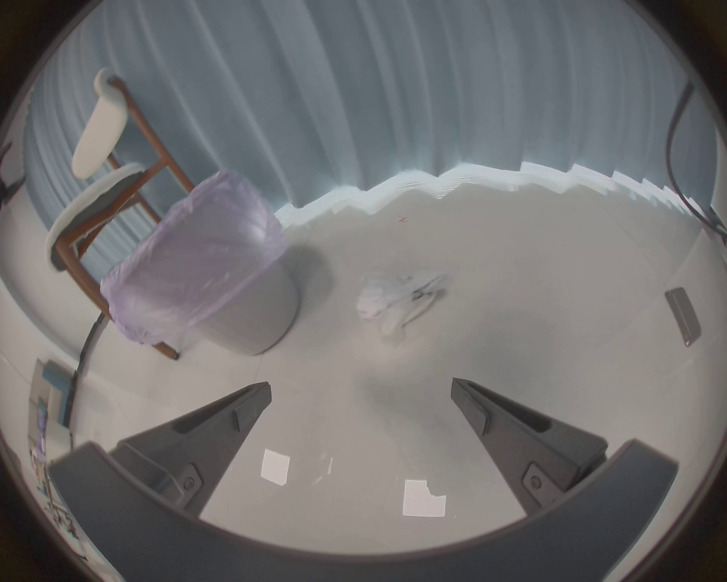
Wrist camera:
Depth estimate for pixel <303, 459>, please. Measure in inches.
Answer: ~6.5 inches.
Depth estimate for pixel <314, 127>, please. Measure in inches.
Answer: ~17.0 inches.
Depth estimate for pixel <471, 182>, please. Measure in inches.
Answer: ~17.0 inches.
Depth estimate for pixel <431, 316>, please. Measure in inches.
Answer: ~9.6 inches.
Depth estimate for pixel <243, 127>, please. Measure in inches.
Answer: ~16.2 inches.
